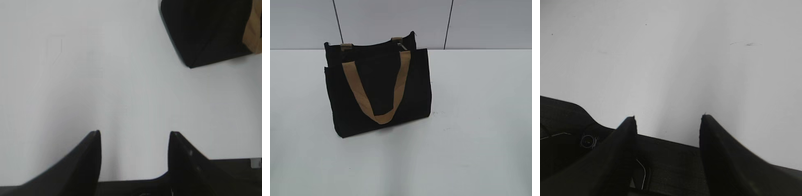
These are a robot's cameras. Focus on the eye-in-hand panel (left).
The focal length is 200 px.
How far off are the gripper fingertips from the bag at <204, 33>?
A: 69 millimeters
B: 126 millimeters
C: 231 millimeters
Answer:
C
